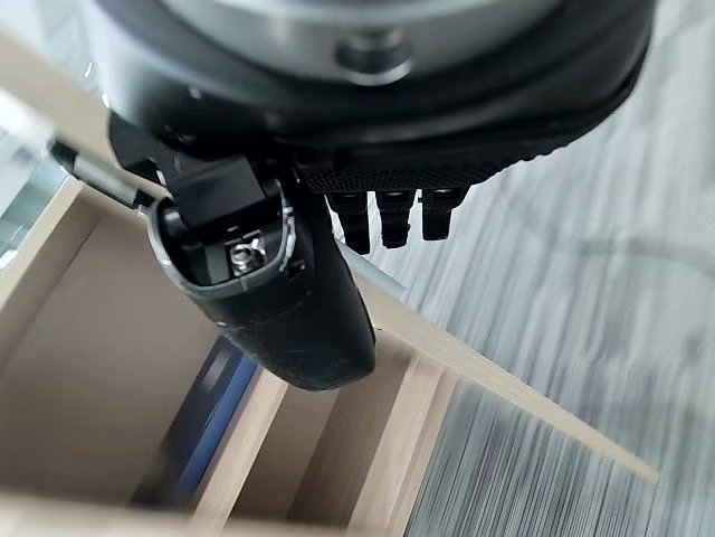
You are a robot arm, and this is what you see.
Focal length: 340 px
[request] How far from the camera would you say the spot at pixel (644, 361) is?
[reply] 59 cm
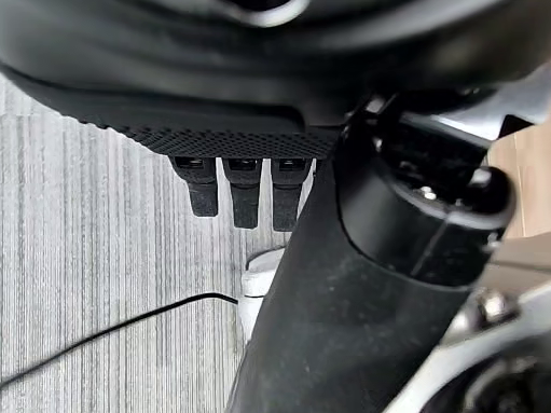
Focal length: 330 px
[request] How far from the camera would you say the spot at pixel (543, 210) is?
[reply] 55 cm
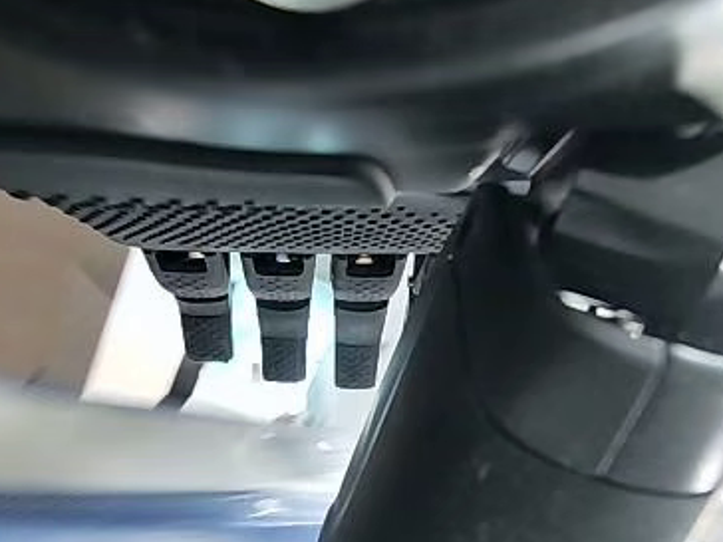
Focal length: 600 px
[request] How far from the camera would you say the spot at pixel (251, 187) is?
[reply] 6 cm
